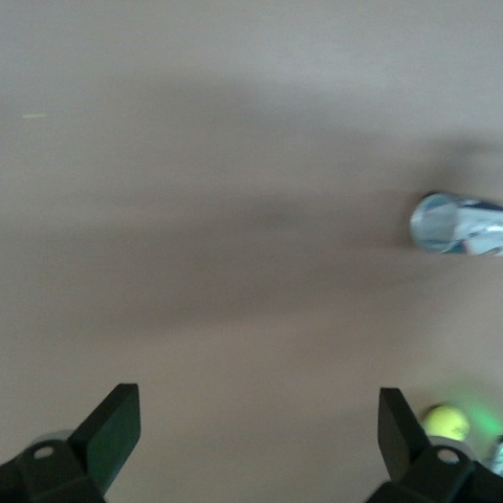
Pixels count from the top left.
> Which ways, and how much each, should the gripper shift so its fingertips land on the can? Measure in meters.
0.261 to the right / 0.071 up / 0.355 forward
